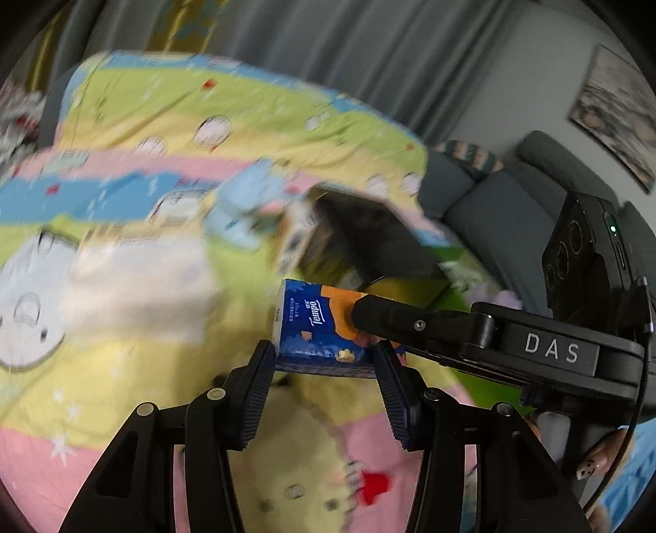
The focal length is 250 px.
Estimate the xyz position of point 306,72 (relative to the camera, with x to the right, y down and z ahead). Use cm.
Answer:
(-7.2, -78.6, 71.6)

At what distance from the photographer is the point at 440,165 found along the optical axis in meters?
0.786

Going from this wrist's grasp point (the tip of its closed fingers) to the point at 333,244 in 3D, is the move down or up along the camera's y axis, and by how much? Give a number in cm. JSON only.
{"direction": "up", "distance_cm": 6.7}

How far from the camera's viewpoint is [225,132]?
424 mm

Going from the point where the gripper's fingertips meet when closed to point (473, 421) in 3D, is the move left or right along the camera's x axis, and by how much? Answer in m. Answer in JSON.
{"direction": "right", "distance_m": 0.045}

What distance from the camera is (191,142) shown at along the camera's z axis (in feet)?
1.314

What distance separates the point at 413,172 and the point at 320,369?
721mm

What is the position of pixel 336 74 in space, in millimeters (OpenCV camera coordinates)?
(47, -848, 786)

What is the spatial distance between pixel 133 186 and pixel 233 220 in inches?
7.18

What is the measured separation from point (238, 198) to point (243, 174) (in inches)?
1.15

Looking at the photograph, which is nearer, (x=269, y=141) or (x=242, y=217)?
(x=242, y=217)

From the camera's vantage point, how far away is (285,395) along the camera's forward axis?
179 mm

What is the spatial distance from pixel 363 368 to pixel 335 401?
3.64 inches

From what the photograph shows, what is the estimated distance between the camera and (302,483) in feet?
0.432

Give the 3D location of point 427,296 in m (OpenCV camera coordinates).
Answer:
(0.105, 0.016, 0.245)

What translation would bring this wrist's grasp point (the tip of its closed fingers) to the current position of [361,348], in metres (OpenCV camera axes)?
(0.018, -0.002, -0.014)

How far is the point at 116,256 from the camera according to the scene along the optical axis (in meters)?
0.135

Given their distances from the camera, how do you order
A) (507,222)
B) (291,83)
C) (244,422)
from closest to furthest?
1. (244,422)
2. (291,83)
3. (507,222)

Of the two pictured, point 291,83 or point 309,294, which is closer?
point 309,294

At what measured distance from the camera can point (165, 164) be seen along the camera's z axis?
32.4cm

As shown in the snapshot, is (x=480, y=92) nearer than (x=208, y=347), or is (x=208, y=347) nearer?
(x=208, y=347)

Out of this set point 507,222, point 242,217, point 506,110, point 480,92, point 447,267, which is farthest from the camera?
point 480,92

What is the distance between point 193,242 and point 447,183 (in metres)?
0.906

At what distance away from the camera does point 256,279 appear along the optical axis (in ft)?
0.823

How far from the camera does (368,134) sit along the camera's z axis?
0.559m

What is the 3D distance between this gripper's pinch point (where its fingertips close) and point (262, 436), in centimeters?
8.8

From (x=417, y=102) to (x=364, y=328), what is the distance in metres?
1.377
